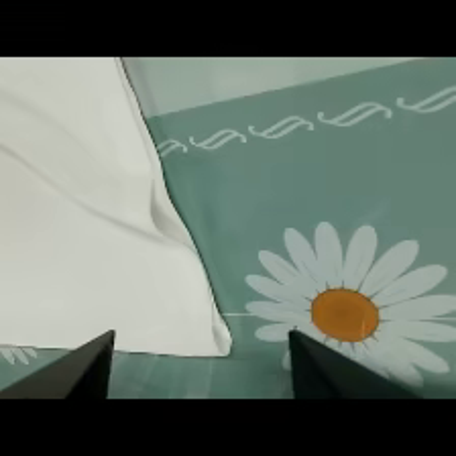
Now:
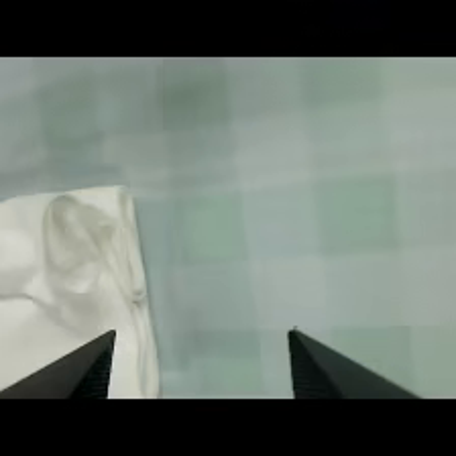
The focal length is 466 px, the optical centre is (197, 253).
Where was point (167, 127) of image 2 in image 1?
out of view
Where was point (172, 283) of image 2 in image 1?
out of view
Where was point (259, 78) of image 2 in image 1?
out of view
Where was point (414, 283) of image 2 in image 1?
out of view
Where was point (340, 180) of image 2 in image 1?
out of view
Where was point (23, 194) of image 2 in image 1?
out of view
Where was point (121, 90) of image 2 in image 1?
out of view
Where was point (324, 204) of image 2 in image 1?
out of view
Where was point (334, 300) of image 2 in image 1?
out of view
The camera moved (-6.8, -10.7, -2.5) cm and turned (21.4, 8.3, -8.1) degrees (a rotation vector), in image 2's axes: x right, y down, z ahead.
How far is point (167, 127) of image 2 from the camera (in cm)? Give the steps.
Match in image 1: out of view, so can't triangulate
Depth ≈ 27.6 cm
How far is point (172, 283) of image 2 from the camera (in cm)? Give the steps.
Match in image 1: out of view, so can't triangulate
Depth ≈ 28.6 cm
